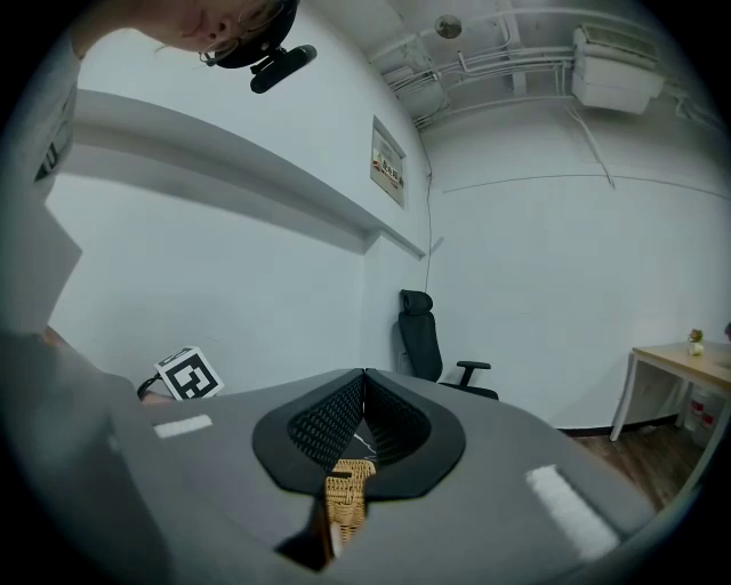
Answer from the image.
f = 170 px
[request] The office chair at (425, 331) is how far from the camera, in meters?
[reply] 1.092
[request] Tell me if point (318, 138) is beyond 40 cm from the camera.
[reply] yes
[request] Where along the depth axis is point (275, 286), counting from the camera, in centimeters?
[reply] 58.0
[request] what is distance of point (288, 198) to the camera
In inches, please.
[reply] 23.8
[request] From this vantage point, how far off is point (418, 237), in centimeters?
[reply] 123.9
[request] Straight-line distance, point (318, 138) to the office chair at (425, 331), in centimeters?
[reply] 118.3
